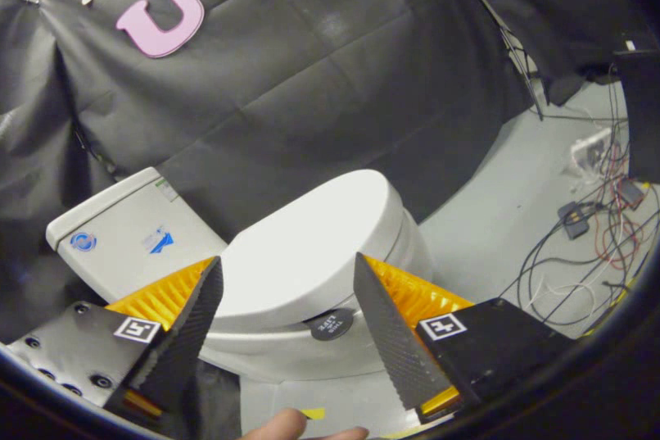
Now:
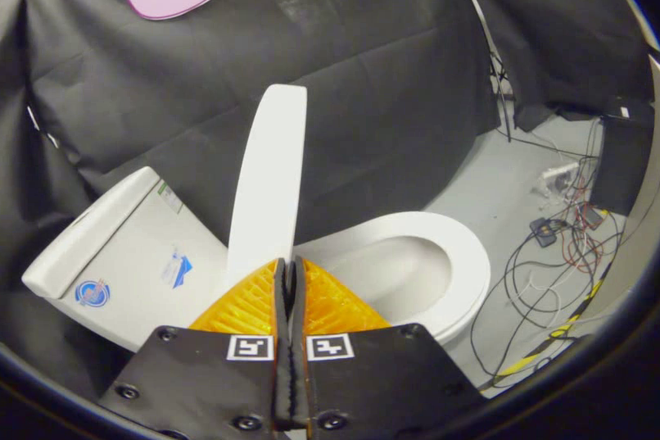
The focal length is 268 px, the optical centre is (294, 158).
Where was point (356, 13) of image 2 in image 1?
[321, 16]
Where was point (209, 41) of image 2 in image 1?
[200, 67]
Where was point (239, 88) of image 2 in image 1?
[229, 103]
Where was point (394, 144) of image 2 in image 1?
[390, 136]
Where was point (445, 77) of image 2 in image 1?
[437, 59]
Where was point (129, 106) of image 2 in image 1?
[150, 127]
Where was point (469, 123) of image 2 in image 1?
[480, 106]
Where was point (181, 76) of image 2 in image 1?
[184, 99]
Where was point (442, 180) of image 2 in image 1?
[465, 174]
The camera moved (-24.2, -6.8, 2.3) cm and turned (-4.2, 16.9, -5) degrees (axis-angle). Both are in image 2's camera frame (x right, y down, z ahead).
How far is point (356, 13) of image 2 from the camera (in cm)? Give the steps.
Same point in image 1: (321, 16)
Lens distortion: too large to triangulate
Depth by eye ≈ 61.6 cm
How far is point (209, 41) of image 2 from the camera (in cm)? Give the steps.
Same point in image 1: (200, 67)
Lens distortion: too large to triangulate
Depth by eye ≈ 56.8 cm
